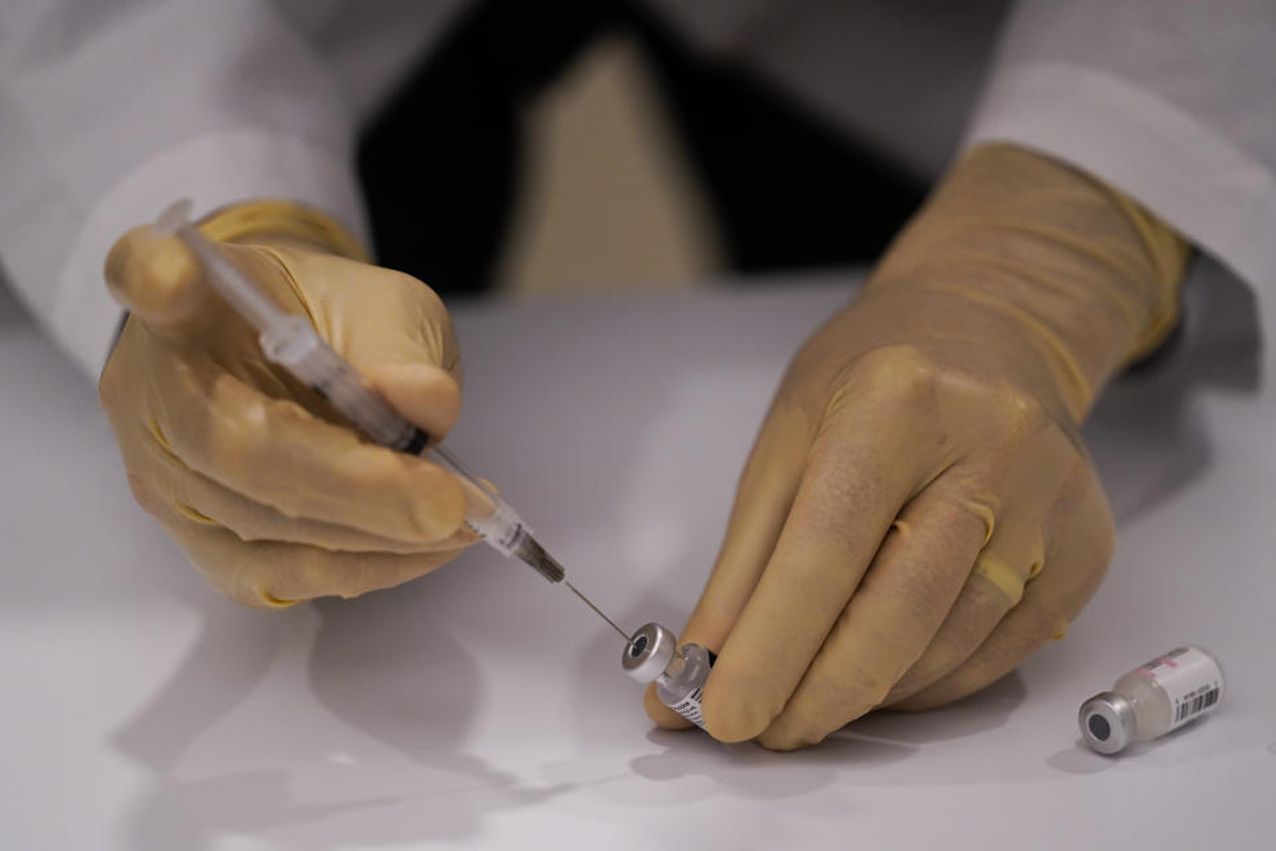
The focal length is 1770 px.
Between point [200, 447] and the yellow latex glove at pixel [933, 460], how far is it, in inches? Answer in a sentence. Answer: The actual distance between the yellow latex glove at pixel [933, 460] and point [200, 447] is close to 6.6 in.
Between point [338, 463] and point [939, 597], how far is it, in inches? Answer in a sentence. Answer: The actual distance between point [939, 597] and point [338, 463] is close to 5.5 in.
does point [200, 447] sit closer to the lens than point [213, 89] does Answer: yes
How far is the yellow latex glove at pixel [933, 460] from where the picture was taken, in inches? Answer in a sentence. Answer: The camera's distance to the yellow latex glove at pixel [933, 460] comes out to 16.4 in.
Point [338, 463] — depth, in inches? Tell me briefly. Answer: Looking through the camera, point [338, 463] is about 14.5 in away.
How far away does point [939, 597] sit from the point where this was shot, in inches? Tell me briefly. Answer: Point [939, 597] appears at a camera distance of 15.9 in.
